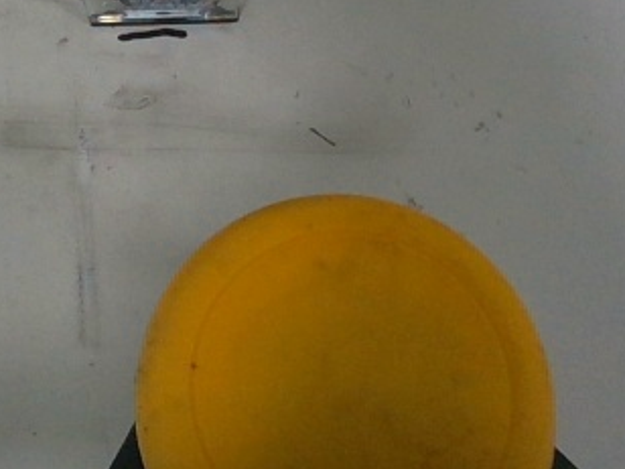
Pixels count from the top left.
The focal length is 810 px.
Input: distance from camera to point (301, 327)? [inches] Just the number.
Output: 2.8
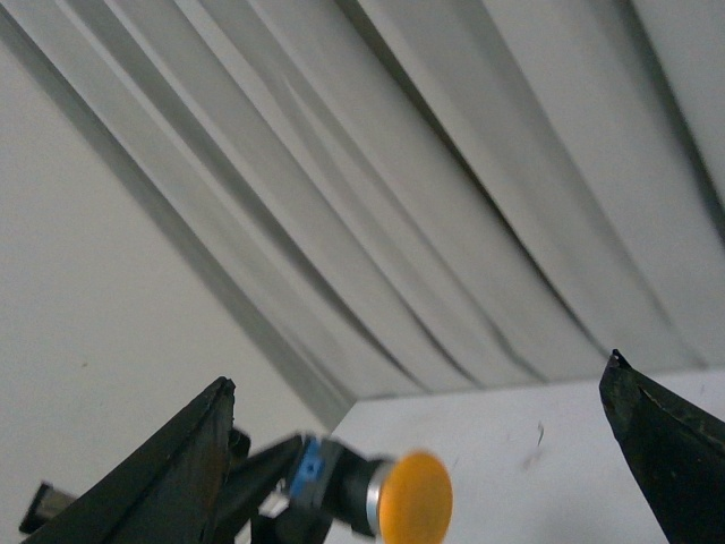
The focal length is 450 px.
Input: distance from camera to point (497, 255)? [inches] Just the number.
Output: 20.2
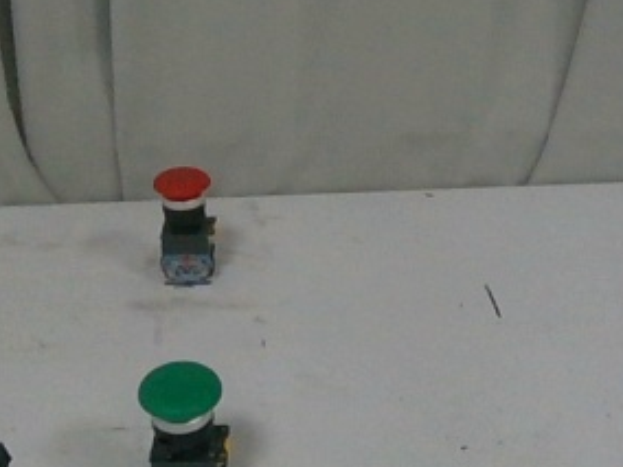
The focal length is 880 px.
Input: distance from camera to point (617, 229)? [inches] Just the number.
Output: 26.6
